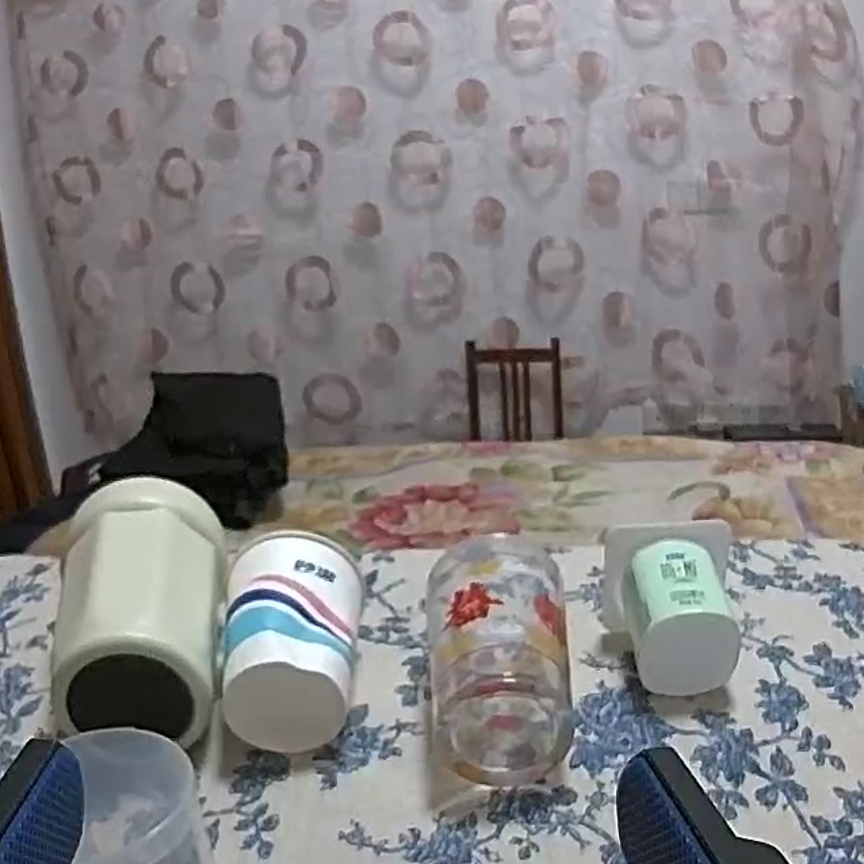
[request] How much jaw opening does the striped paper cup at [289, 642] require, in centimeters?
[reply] Approximately 5.8 centimeters.
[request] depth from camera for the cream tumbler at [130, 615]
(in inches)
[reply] It's roughly 13.0 inches from the lens.
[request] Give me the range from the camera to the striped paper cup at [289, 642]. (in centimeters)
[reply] I'd say 33.3 centimeters.
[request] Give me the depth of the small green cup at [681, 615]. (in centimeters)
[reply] Somewhere near 32.6 centimeters.
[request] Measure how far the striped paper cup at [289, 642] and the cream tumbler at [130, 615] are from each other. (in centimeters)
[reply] I'd say 6.6 centimeters.
